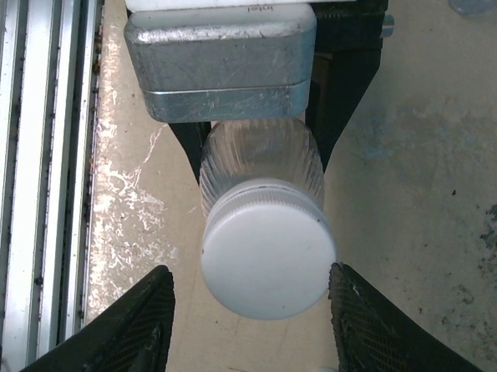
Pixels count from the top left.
Input: The aluminium rail at pixel <28, 172> — how far ahead of the fingertips along the approach axis? Use a full sentence.
Output: The gripper's remaining advance to be level with the aluminium rail at pixel <28, 172> is 181 millimetres.
Input: which direction should the robot hand go, and how much, to face the white cap at pixel <266, 259> straight on
Use a full sentence.
Output: Aiming the tool tip at the white cap at pixel <266, 259> without moving forward requires 4 millimetres to the right and 9 millimetres up.
Input: Does the end effector need a leftward or rightward shift to align with the aluminium rail at pixel <28, 172>? Use a full sentence.
Output: Relative to my fingers, the aluminium rail at pixel <28, 172> is on my left.
